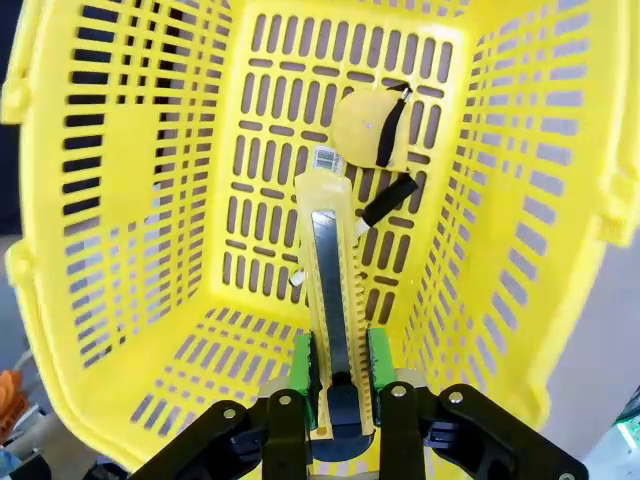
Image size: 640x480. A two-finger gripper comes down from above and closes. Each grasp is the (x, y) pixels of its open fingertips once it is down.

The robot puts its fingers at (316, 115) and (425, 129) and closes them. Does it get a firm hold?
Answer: Yes

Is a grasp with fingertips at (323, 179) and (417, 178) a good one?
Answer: No

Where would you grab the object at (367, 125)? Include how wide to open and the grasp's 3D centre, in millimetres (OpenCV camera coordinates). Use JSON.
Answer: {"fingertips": [[347, 171], [398, 67]], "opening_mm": 90, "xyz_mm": [41, -93, 261]}

